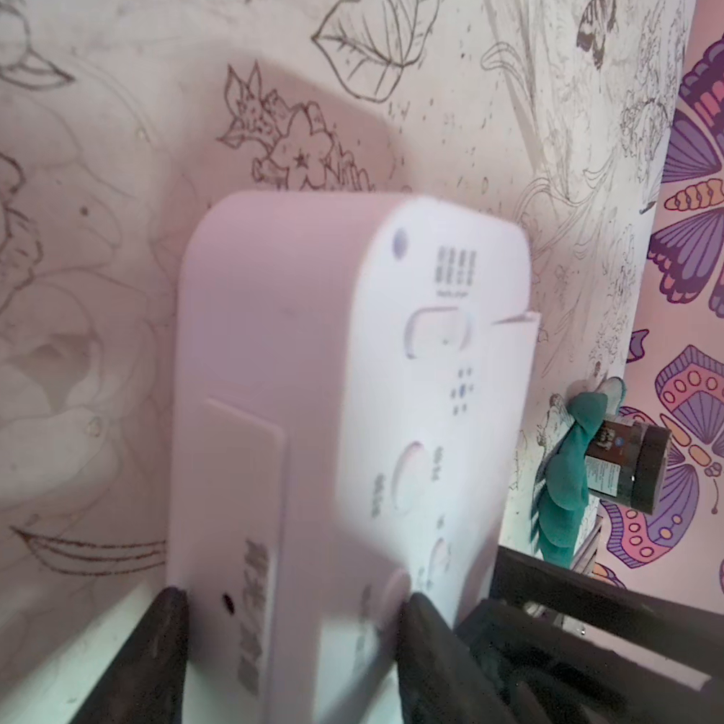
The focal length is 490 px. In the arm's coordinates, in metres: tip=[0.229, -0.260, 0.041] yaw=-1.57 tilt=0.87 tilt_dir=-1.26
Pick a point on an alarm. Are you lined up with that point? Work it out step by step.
Alarm: pixel (339, 405)
Where the gripper would land, going straight down: (295, 619)
Error right in the picture: about -0.007 m, after correcting for the viewing angle (in raw pixels, the point is right of the landing spot)
Error up in the picture: about 0.047 m
Picture right, in the arm's axes = (cos(yaw), sin(yaw)) = (cos(-1.57), sin(-1.57)) = (0.001, -1.000)
Picture up, in the arm's axes = (-sin(yaw), cos(yaw)) = (1.000, 0.001)
Move = error right * picture right + error up * picture up = -0.007 * (0.001, -1.000) + 0.047 * (1.000, 0.001) = (0.047, 0.007) m
New position = tip + move = (0.229, -0.260) + (0.047, 0.007) = (0.276, -0.253) m
Length of the move = sqrt(0.047^2 + 0.007^2) = 0.048 m
Lined up (within 0.02 m)? 0.048 >= 0.02, so no
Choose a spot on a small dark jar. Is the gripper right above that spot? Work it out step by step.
Small dark jar: pixel (627, 467)
Where the gripper would land, going straight down: (295, 619)
Error right in the picture: about 0.385 m
Error up in the picture: about -0.111 m, after correcting for the viewing angle (in raw pixels, the point is above the landing spot)
Picture right, in the arm's axes = (cos(yaw), sin(yaw)) = (cos(-1.57), sin(-1.57)) = (0.001, -1.000)
Picture up, in the arm's axes = (-sin(yaw), cos(yaw)) = (1.000, 0.001)
Move = error right * picture right + error up * picture up = 0.385 * (0.001, -1.000) + (-0.111) * (1.000, 0.001) = (-0.111, -0.385) m
New position = tip + move = (0.229, -0.260) + (-0.111, -0.385) = (0.118, -0.645) m
Length of the move = sqrt((-0.111)^2 + (-0.385)^2) = 0.401 m
Lined up (within 0.02 m)? 0.401 >= 0.02, so no
